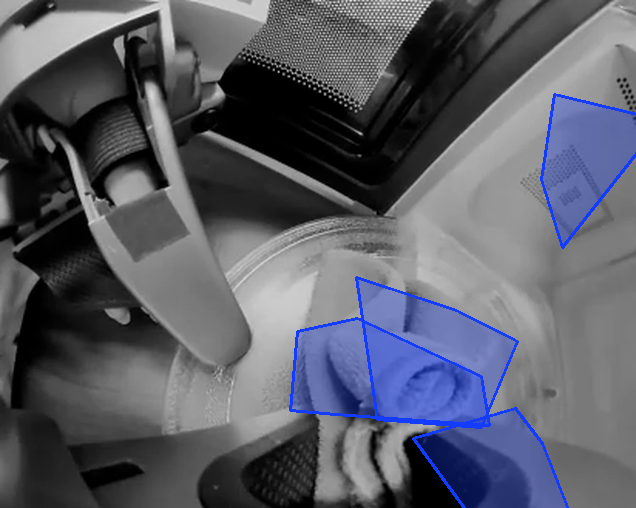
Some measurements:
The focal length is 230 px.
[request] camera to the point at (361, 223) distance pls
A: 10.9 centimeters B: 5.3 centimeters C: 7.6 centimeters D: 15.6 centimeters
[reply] D
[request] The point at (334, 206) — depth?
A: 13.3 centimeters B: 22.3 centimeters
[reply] B
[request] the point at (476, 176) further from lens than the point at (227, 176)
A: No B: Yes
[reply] A
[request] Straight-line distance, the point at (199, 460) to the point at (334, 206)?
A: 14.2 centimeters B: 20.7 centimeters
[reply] B
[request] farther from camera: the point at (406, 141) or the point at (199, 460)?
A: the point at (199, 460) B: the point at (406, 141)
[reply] B
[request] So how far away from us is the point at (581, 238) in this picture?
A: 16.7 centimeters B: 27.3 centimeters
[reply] A
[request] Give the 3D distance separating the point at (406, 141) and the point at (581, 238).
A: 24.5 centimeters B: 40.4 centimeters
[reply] A
